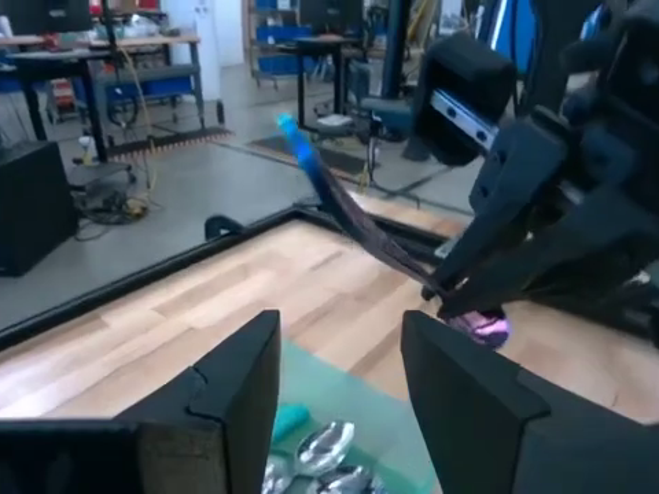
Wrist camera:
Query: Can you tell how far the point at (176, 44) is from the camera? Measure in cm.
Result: 469.5 cm
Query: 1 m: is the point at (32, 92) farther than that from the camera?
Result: yes
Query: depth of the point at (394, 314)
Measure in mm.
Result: 572 mm
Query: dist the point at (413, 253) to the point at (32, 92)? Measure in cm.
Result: 315.9 cm
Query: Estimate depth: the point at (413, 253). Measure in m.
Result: 0.693 m
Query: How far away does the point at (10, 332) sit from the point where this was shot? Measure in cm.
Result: 49.1 cm
